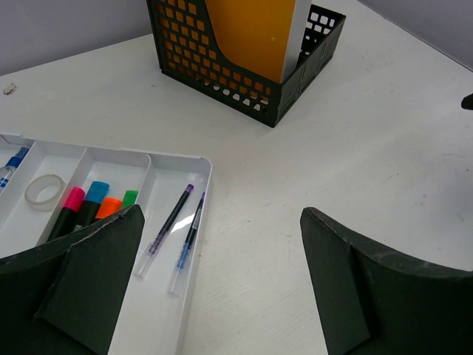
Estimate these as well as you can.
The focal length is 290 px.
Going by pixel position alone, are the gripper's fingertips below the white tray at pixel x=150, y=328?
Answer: no
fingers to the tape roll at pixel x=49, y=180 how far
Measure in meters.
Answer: 0.365 meters
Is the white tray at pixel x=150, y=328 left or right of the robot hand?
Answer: left
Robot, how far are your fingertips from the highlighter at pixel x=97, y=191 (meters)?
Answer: 0.308 meters
